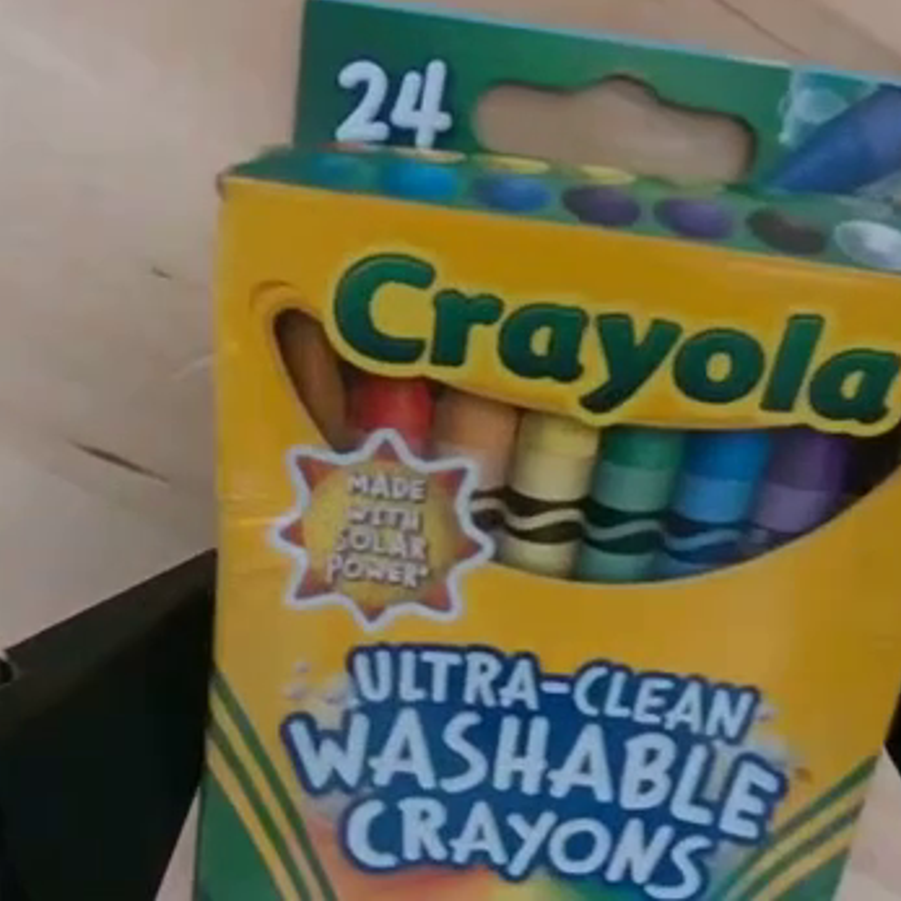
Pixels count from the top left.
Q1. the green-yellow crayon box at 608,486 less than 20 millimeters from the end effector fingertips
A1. no

